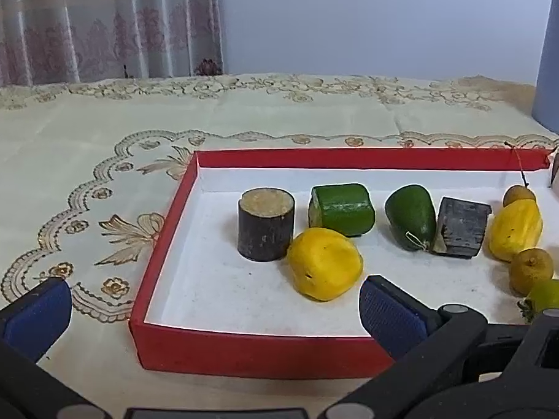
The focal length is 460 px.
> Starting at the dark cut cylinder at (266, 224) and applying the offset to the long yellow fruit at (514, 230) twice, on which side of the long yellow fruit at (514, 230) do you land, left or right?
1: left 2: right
2
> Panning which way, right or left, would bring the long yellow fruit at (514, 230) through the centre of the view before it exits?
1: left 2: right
2
